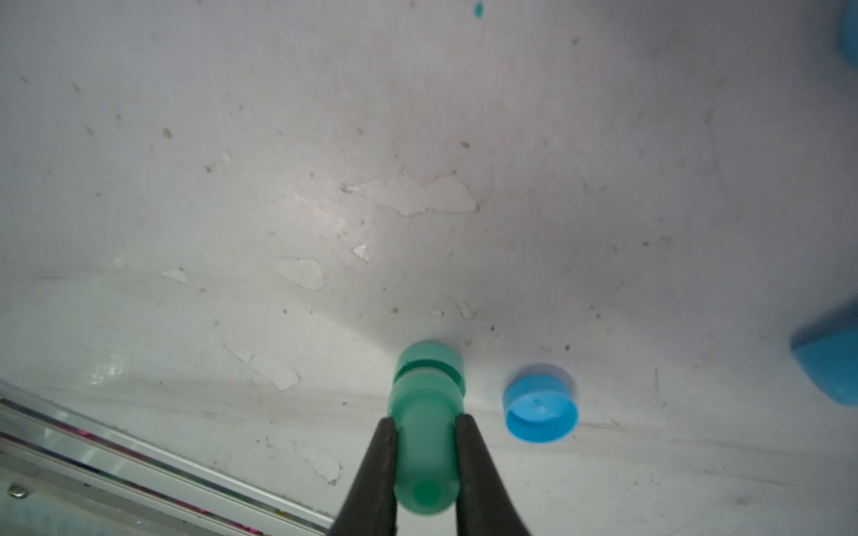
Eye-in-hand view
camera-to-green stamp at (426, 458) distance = 3.0 inches
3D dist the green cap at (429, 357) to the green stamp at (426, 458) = 1.3 inches
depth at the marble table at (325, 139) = 3.3 inches
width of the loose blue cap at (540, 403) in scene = 1.0 inches
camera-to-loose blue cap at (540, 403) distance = 4.6 inches
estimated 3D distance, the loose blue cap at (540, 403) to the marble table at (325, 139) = 4.5 inches
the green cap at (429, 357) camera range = 4.2 inches
